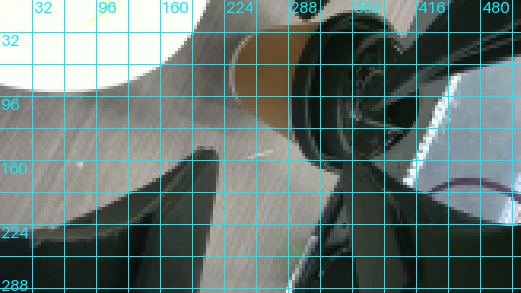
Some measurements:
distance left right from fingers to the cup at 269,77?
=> left 6 millimetres
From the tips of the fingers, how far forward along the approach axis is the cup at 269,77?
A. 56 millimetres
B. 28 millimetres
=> A.
